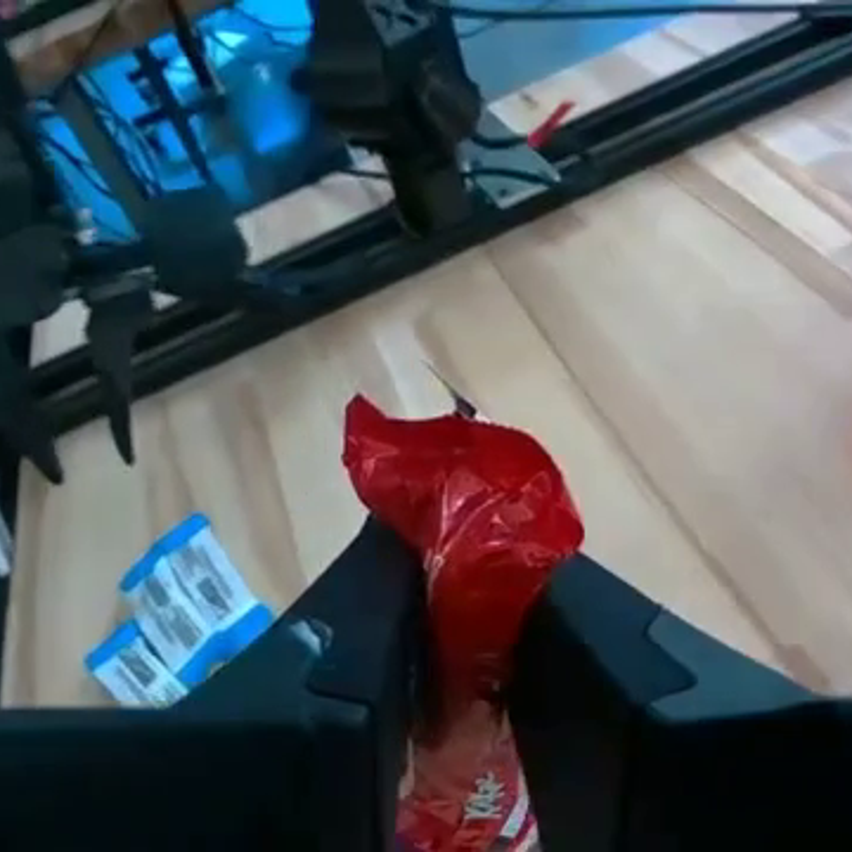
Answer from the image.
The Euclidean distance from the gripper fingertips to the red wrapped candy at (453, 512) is 2.4 centimeters.
